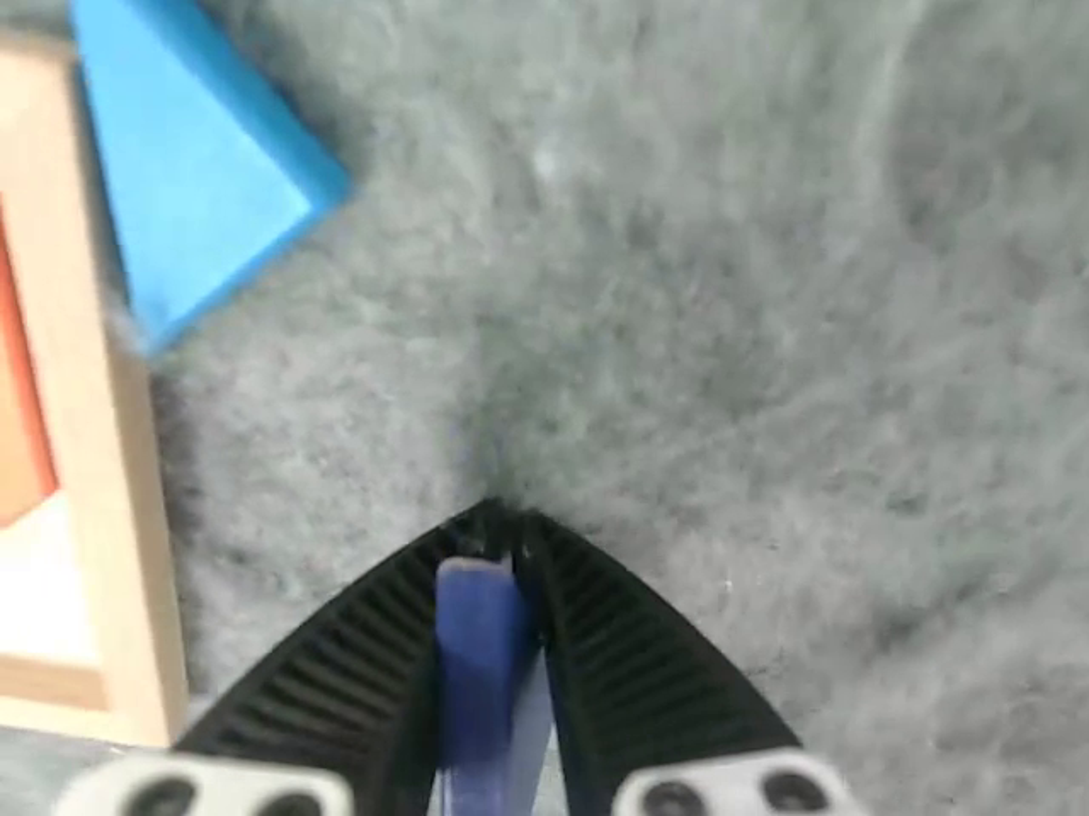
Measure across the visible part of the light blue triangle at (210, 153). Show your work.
Real size: about 2.2 cm
Endpoints: (103, 177), (309, 133)
Size in pixels = sqrt((309 - 103)^2 + (177 - 133)^2) = 211 px
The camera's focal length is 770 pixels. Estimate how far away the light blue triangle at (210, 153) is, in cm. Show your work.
Depth = focal length * real size / size in pixels = 770 * 2.2 / 211 = 8.0 cm
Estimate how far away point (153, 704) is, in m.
0.134
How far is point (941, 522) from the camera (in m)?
0.110
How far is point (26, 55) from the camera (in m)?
0.075
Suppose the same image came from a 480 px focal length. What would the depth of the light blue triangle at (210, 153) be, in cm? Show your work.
Depth = focal length * real size / size in pixels = 480 * 2.2 / 211 = 5.0 cm
